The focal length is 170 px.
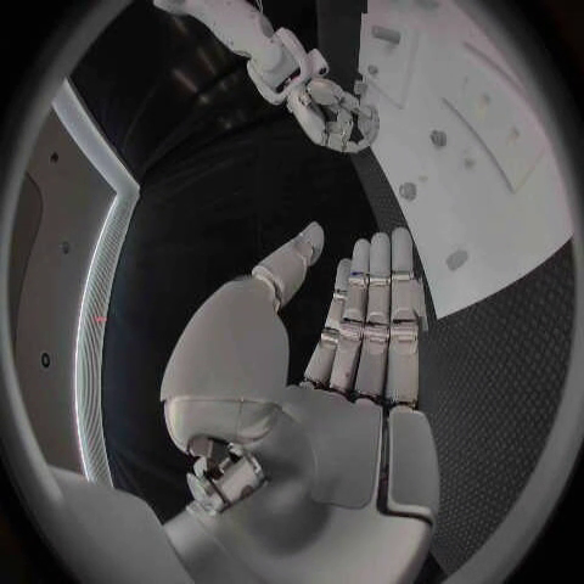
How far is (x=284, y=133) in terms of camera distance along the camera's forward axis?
110.4 centimetres

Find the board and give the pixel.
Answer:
[487, 146]

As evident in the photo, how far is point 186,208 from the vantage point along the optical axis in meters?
0.933

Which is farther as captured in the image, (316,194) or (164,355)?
(316,194)

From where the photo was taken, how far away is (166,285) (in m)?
0.751

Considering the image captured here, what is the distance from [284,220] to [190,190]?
829 millimetres

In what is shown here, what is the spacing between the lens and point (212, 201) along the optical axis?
0.913 metres

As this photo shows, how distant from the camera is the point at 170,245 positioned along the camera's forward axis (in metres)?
0.843

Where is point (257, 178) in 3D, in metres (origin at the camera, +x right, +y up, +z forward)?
(-0.235, 0.565, 0.919)

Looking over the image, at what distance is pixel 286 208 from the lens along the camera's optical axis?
2.616 ft

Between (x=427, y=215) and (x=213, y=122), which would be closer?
(x=427, y=215)

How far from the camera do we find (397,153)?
0.208 metres

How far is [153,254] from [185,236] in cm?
27.4

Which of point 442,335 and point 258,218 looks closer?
point 442,335

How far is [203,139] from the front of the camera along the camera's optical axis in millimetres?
1112

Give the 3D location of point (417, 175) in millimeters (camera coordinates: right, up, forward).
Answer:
(160, 122, 160)

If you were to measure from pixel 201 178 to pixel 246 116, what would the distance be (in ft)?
2.062

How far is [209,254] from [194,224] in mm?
273
